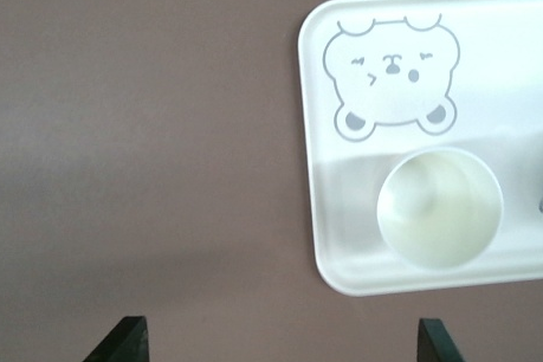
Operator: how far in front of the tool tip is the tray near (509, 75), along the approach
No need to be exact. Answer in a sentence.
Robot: The forward distance from the fingertips along the gripper's axis to the tray near (509, 75) is 20 cm.
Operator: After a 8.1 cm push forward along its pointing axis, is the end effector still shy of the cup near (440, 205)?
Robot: yes
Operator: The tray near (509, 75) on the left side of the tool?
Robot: no
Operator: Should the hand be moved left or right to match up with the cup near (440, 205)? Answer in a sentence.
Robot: The cup near (440, 205) lies to the gripper's right.
